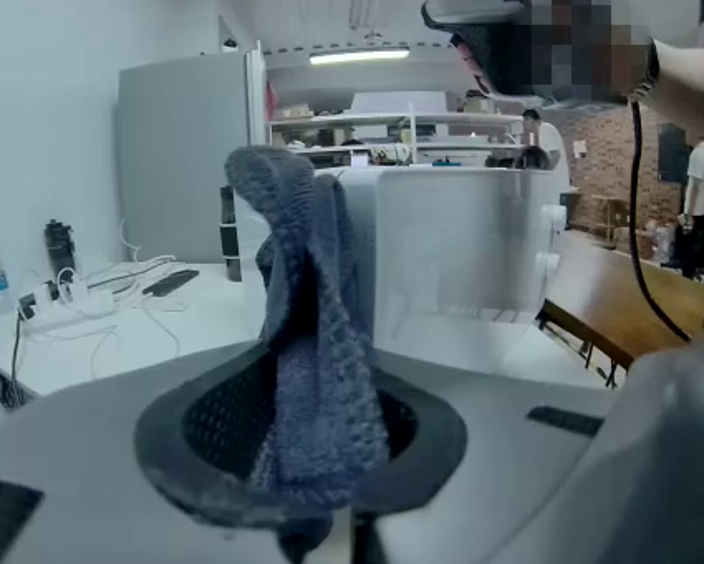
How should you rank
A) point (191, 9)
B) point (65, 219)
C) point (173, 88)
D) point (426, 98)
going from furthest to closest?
point (426, 98)
point (191, 9)
point (173, 88)
point (65, 219)

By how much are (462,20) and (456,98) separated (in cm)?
428.4

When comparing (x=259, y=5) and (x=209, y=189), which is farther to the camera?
(x=259, y=5)

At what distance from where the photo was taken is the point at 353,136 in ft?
11.492

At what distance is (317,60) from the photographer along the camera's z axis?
2105 millimetres

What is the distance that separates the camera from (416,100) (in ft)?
10.649

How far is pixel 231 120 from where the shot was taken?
0.629 metres

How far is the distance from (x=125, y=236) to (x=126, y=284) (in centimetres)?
33.4

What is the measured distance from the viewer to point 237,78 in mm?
579

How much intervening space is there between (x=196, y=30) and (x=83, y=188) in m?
1.229

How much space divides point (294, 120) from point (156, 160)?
266.9cm

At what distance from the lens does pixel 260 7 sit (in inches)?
56.30

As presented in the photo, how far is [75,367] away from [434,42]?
434.0 cm

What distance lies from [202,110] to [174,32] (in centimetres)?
96.2

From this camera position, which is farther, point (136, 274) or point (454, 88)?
point (454, 88)

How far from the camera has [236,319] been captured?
0.461 meters

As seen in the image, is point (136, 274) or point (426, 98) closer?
point (136, 274)

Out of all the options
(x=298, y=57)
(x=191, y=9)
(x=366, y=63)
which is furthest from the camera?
(x=366, y=63)

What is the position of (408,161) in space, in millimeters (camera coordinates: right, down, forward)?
(434, -832, 1672)

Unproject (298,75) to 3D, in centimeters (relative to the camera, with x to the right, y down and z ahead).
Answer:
(-63.8, -295.0, 276.1)

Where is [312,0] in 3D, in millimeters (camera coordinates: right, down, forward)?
(-216, -2721, 1479)

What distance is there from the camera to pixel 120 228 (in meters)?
0.699

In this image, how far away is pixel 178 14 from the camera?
67.5 centimetres
